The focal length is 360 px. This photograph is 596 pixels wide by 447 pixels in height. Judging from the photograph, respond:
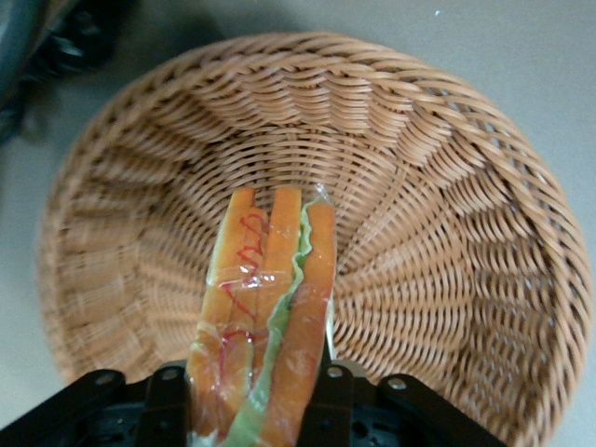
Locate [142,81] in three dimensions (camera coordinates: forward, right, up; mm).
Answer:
(169, -74, 69)

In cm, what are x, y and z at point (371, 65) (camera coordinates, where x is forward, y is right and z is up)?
(15.3, 3.0, 6.9)

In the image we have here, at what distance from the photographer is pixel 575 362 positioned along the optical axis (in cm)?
17.2

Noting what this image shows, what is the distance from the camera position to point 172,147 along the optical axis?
0.204m

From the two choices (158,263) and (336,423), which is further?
(158,263)

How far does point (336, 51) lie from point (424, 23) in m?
0.075

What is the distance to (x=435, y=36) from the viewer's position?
196mm

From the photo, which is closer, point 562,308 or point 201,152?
point 562,308

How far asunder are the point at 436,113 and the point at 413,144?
0.028 metres

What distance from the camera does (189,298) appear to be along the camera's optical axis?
0.242 meters

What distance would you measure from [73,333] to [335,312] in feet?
0.534

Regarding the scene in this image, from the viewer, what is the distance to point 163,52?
0.712 ft

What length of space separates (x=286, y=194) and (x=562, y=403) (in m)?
0.172

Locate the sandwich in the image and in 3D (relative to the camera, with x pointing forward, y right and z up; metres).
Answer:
(265, 318), at (0.134, -0.013, -0.033)

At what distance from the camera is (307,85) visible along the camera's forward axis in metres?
0.167

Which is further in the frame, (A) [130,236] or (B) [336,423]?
(A) [130,236]

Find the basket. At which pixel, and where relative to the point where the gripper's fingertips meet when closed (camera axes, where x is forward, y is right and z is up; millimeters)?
(447, 234), offset (44, 97, 49)

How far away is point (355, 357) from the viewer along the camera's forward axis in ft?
0.766

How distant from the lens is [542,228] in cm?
15.9
